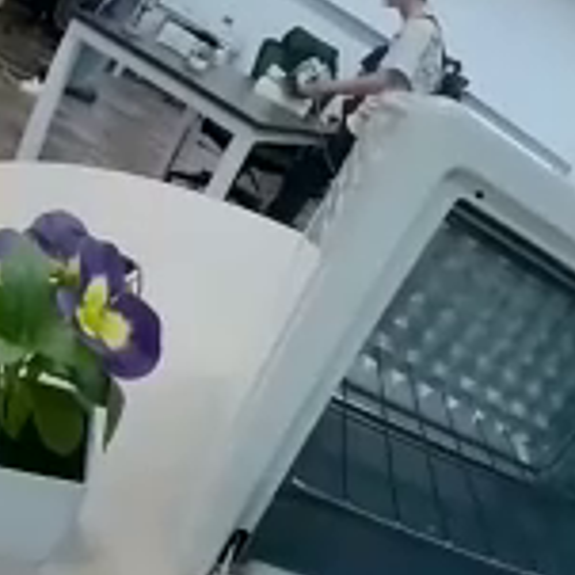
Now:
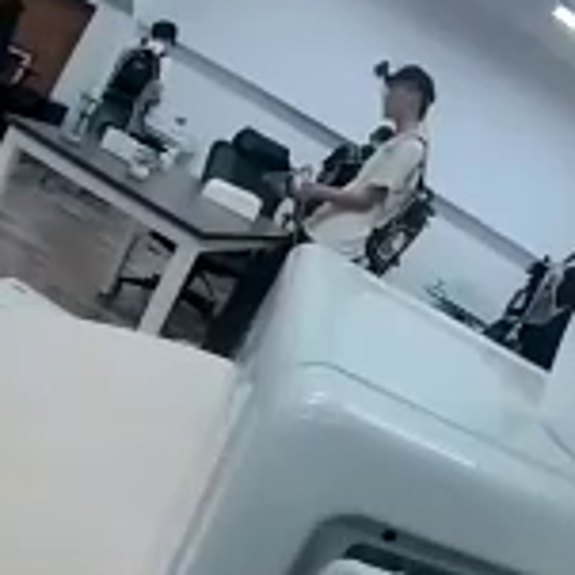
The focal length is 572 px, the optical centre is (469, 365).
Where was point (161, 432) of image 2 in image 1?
[243, 273]
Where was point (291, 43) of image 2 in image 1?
out of view
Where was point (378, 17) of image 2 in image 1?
out of view
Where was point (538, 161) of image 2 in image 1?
out of view
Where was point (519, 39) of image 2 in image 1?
out of view
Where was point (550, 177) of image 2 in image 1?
out of view
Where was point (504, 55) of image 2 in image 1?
out of view
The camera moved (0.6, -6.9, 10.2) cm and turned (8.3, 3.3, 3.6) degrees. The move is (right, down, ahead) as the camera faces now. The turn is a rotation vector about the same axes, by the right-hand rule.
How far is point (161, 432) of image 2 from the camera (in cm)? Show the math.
Match in image 1: (243, 273)
Lens distortion: too large to triangulate
Depth ≈ 56.6 cm
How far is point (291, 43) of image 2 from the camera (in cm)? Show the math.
Match in image 1: out of view, so can't triangulate
Depth ≈ 427.3 cm
